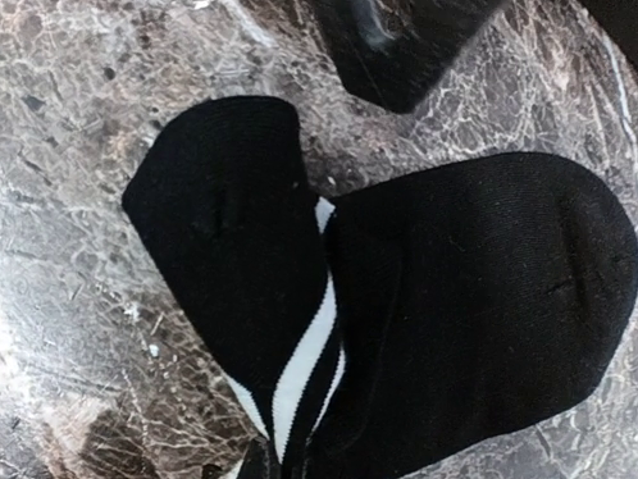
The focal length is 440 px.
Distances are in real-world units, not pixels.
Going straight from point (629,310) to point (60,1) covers 8 inches.
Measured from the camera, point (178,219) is 3 inches away.
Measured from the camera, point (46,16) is 3 inches away.
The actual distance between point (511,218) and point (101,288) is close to 4 inches.
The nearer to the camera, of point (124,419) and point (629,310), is point (124,419).
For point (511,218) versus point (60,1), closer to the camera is point (60,1).
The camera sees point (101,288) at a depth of 3 inches.
